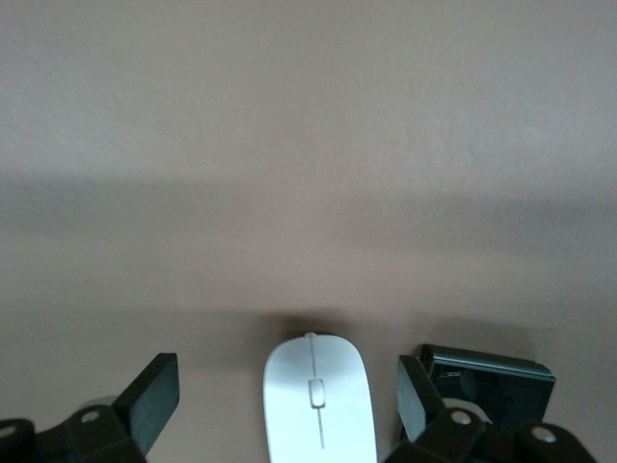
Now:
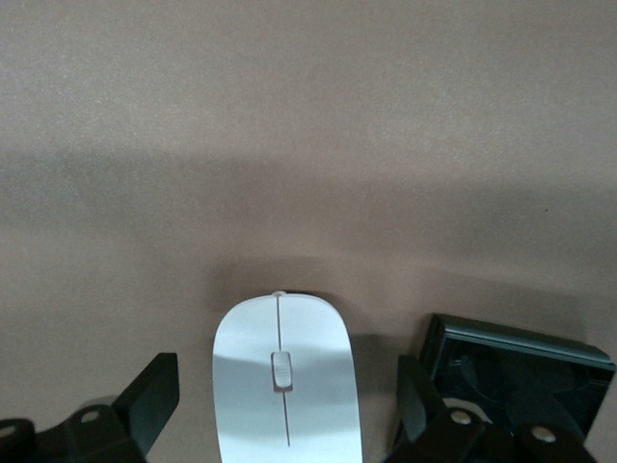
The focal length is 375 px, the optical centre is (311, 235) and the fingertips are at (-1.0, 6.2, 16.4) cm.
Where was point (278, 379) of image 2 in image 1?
[314, 399]
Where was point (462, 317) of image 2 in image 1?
[445, 347]
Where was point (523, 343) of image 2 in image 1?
[489, 365]
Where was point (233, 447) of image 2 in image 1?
[281, 450]
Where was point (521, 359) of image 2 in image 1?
[488, 376]
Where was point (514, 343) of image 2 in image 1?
[483, 365]
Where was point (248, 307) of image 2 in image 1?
[289, 345]
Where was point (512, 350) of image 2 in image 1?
[481, 370]
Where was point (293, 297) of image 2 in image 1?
[322, 338]
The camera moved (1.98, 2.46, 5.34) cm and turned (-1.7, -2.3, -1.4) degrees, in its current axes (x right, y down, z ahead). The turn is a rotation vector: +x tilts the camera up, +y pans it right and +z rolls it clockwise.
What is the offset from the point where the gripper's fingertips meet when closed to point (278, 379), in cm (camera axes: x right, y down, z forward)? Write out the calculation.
In image 1: (314, 399)
Lens distortion: small
Without the rotation = (314, 399) rotated by (1.7, 2.3, 1.4) degrees = (325, 386)
Disparity in x = 325 - 278 = 47 px
Pixels from centre = 325 - 311 = 14 px
Depth = (focal length * move right - pixels from centre * move ahead) / disparity = (375 * 1.98 - 14 * 5.34) / 47 = (742.5 - 74.76) / 47 = 667.74 / 47 = 14.2 cm
Right of the camera = (x - centre x) * depth / focal length = (278 - 311) * 14.2 / 375 = -1.2 cm
Down from the camera = (y - centre y) * depth / focal length = (379 - 235) * 14.2 / 375 = 5.5 cm
From the fingertips = (right, down, depth) - fingertips = (-1.2, 5.5, 14.2) - (-1.0, 6.2, 16.4) = (-0.2, -0.7, -2.2) cm
Between the fingers? yes
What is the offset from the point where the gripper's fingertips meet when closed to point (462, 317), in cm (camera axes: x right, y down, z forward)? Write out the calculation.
In image 1: (445, 347)
Lens distortion: small
Without the rotation = (445, 347) rotated by (1.7, 2.3, 1.4) degrees = (458, 340)
Disparity in y = 340 - 317 = 23 px
Pixels from centre = 340 - 235 = 105 px
Depth = (focal length * move down - pixels from centre * move ahead) / disparity = (375 * 2.46 - 105 * 5.34) / 23 = (922.5 - 560.7) / 23 = 361.8 / 23 = 15.7 cm
Right of the camera = (x - centre x) * depth / focal length = (462 - 311) * 15.7 / 375 = 6.3 cm
Down from the camera = (y - centre y) * depth / focal length = (317 - 235) * 15.7 / 375 = 3.4 cm
From the fingertips = (right, down, depth) - fingertips = (6.3, 3.4, 15.7) - (-1.0, 6.2, 16.4) = (7.3, -2.8, -0.7) cm
Between the fingers? no
